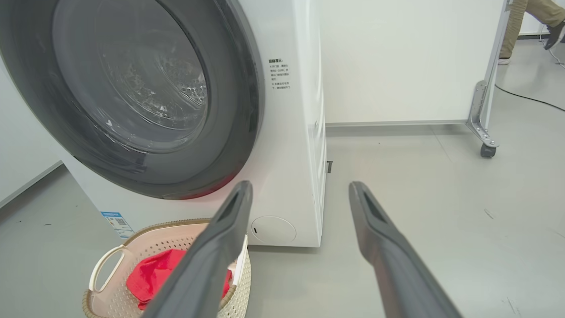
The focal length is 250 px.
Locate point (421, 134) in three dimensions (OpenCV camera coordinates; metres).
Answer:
(0.599, -0.106, 1.053)

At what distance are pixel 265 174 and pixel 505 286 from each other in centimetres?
55.2

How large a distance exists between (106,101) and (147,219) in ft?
1.007

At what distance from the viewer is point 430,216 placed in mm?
670

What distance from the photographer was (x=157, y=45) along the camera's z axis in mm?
431

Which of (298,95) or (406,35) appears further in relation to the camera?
(406,35)

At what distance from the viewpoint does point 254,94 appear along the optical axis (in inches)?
14.43

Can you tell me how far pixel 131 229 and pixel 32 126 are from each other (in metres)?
0.721

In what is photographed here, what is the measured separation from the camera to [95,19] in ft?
1.391

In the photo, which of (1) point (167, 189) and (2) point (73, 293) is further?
(2) point (73, 293)

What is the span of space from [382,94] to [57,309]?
1.204 meters

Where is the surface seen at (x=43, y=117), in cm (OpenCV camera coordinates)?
(-44.8, -7.8, 46.0)

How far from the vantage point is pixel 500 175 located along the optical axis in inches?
30.23

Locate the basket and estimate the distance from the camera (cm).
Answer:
(120,307), 47.6 cm

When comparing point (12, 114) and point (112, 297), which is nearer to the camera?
point (112, 297)

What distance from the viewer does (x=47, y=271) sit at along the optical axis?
69.3cm

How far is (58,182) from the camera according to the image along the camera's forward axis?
1142 millimetres

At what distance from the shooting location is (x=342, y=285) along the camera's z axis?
53.7 cm
